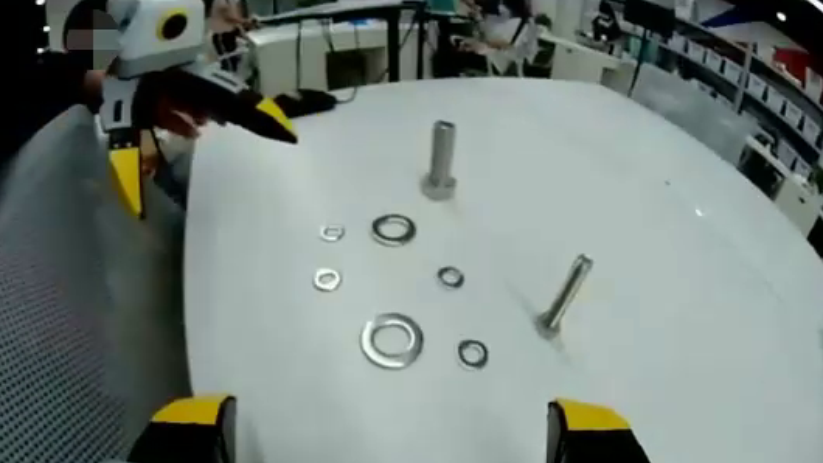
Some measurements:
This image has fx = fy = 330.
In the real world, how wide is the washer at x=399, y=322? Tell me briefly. To fit around the washer at x=399, y=322, the fingers should spread 1.4 inches.
